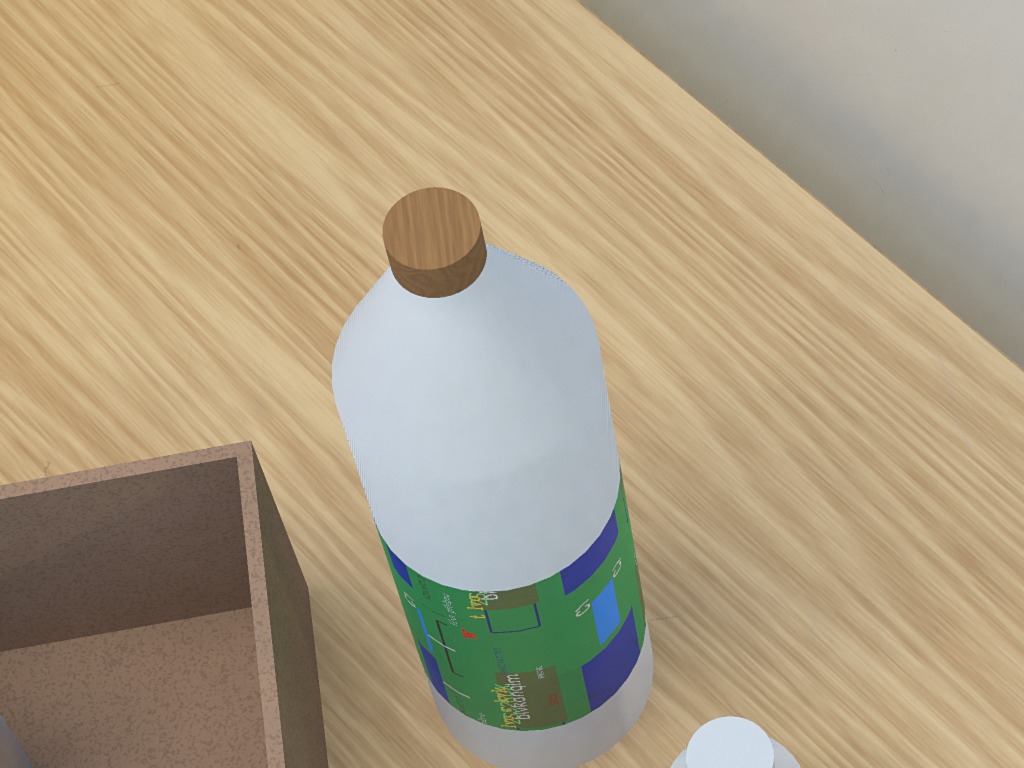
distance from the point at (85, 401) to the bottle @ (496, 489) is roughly 13.8 inches
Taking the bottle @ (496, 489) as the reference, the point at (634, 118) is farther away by 13.6 inches.
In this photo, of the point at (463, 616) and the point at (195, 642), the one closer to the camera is the point at (463, 616).
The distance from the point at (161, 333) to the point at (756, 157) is 10.5 inches.
